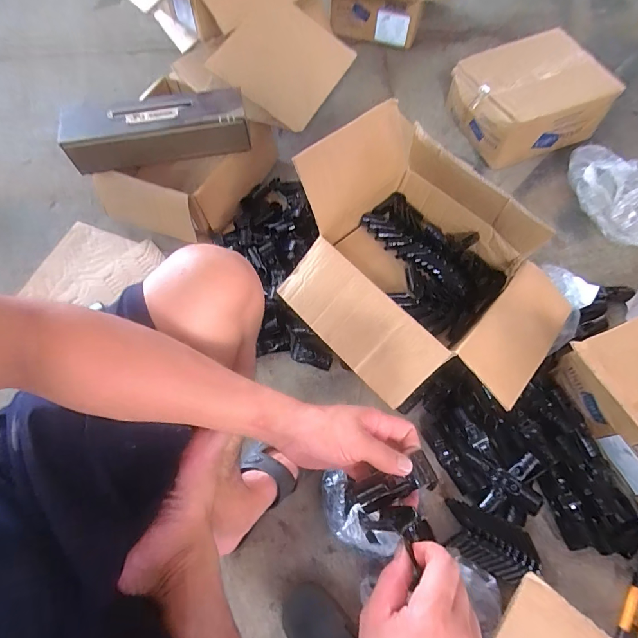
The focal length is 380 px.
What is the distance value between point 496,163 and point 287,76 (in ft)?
1.957

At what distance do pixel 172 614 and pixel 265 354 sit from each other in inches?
18.25

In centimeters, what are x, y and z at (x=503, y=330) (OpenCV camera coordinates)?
(31.8, 2.1, 65.7)

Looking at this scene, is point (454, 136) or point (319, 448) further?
point (454, 136)

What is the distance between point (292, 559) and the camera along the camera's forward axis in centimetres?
65.4

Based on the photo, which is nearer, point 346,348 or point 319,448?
point 319,448

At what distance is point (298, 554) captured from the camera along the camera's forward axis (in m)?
0.657

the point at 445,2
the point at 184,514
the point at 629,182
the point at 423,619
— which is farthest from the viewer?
the point at 445,2

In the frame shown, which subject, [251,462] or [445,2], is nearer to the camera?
[251,462]

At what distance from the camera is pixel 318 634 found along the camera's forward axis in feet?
1.951

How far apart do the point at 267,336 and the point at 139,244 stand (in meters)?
0.424

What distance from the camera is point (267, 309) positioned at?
2.596ft

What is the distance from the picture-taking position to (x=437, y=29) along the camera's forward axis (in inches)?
51.67

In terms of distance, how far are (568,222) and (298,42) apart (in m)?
0.816

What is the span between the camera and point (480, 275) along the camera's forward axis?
30.95 inches

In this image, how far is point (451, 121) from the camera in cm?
111.0

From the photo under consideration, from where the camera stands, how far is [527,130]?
956mm

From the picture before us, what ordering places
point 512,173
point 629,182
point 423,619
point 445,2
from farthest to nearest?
point 445,2 > point 512,173 > point 629,182 > point 423,619

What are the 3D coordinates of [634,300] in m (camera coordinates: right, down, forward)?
(0.707, -0.043, 0.852)

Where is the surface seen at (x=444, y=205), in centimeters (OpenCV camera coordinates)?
(26.6, -24.1, 80.7)

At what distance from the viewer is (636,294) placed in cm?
86.1

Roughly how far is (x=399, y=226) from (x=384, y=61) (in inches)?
28.21

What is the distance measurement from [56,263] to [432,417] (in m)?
0.937
